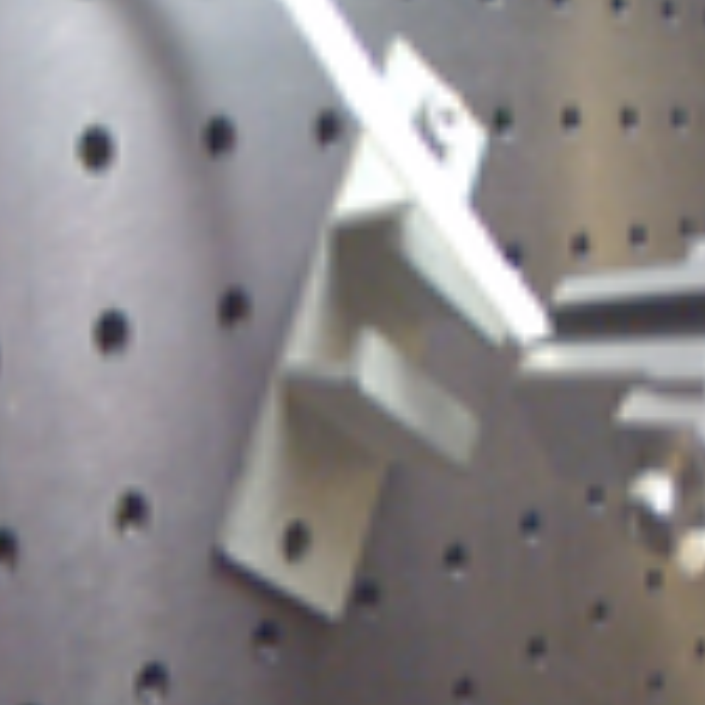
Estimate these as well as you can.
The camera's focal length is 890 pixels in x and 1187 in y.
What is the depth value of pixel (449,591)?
19.6 centimetres
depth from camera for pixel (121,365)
15.2 centimetres
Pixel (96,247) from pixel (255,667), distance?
6.8 centimetres
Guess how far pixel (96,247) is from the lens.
14.8 centimetres
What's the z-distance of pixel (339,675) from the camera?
17.9 centimetres
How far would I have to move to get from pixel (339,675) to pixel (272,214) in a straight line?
7.3 centimetres
